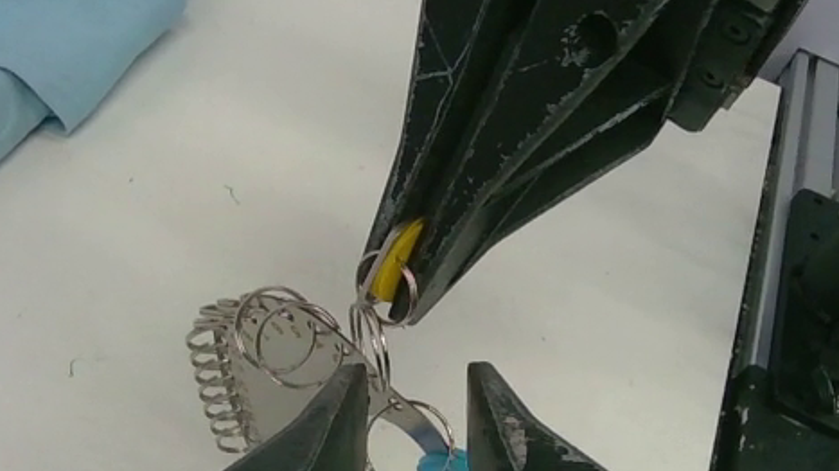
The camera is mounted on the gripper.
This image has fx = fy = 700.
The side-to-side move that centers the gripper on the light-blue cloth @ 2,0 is 0.250 metres left.
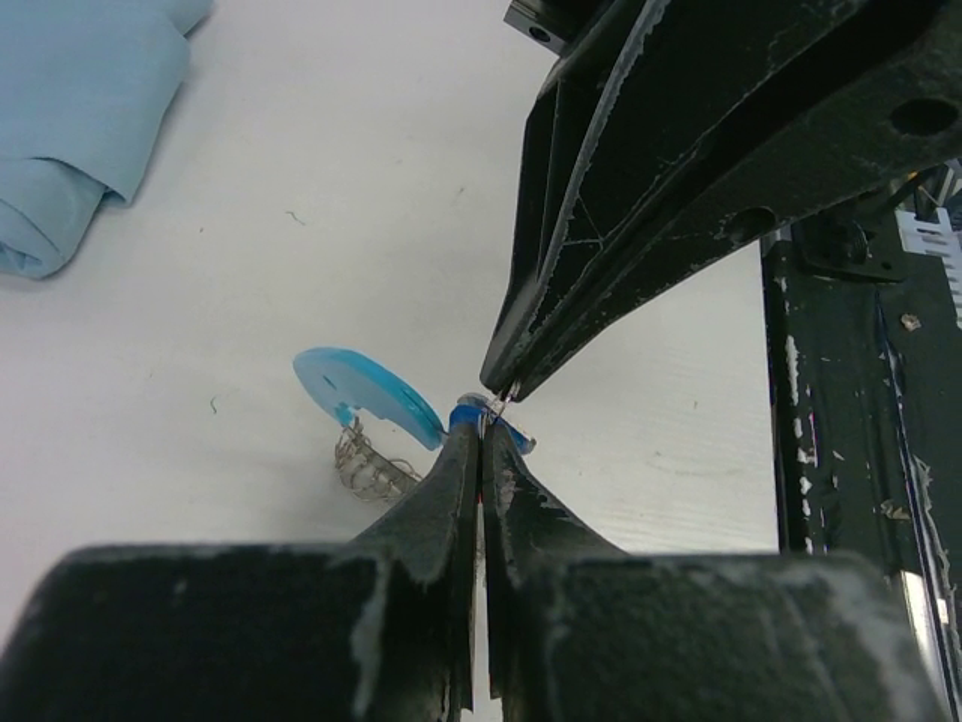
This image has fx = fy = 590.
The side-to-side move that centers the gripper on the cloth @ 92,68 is 0.247 metres left.
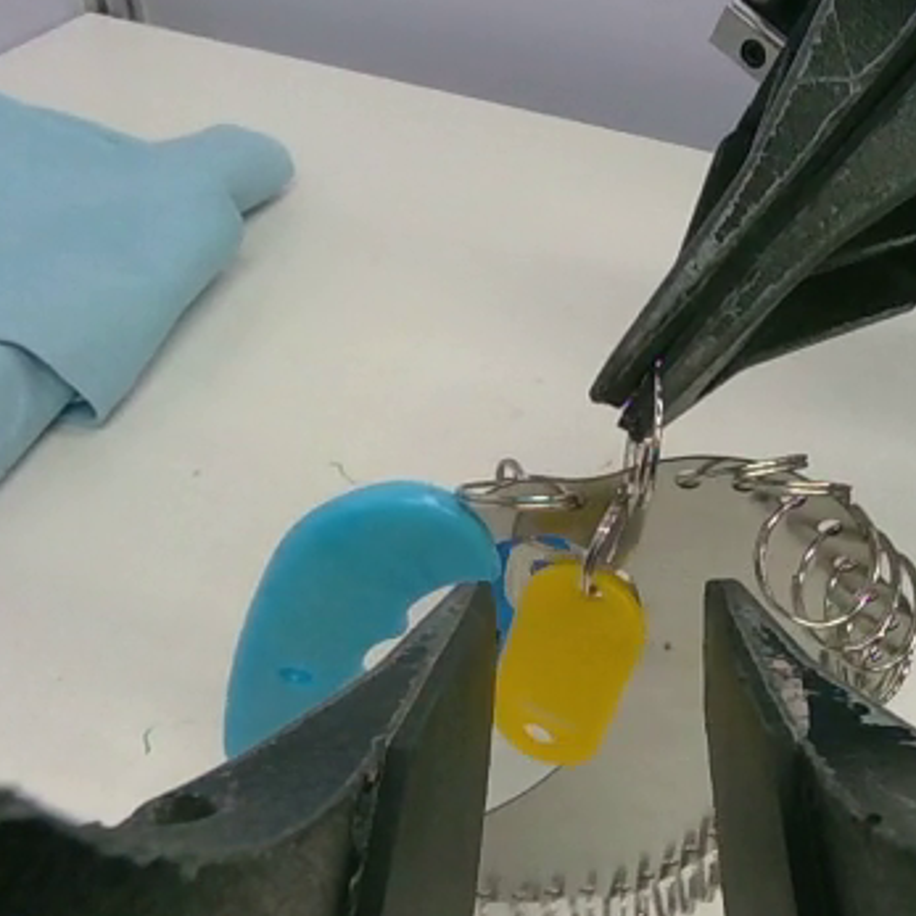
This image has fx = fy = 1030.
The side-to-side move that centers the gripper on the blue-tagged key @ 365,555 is 0.039 metres left.
